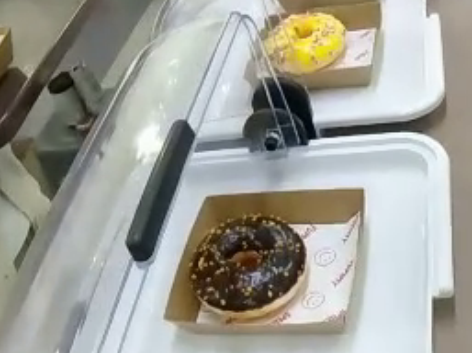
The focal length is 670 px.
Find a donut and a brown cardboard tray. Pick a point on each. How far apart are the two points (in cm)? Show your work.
Donut: at (250, 260), depth: about 51.4 cm
Brown cardboard tray: at (300, 206), depth: about 55.7 cm
Offset across the image: about 5.5 cm
Depth offset = 55.7 - 51.4 = 4.3 cm
Total distance = sqrt(offset across the image^2 + depth offset^2) = sqrt(5.5^2 + 4.3^2) = 7.0 cm
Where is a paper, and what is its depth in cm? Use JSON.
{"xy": [331, 243], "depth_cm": 54.1}
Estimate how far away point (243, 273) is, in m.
0.504
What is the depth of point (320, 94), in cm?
67.2
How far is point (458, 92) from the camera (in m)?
0.661
